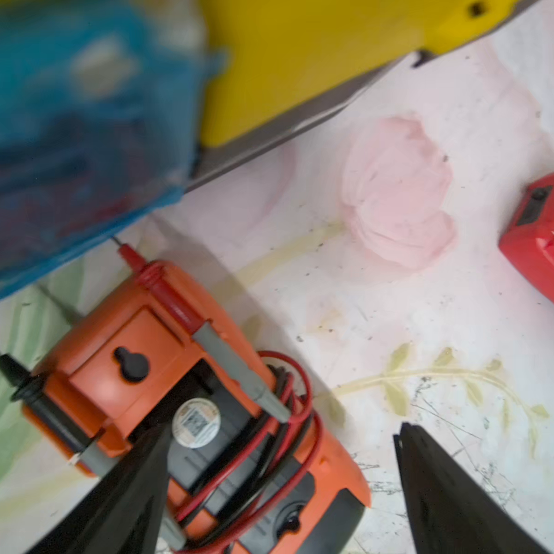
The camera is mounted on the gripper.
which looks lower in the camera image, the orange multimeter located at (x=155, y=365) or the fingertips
the fingertips
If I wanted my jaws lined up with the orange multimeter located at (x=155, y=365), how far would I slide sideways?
left by 0.057 m
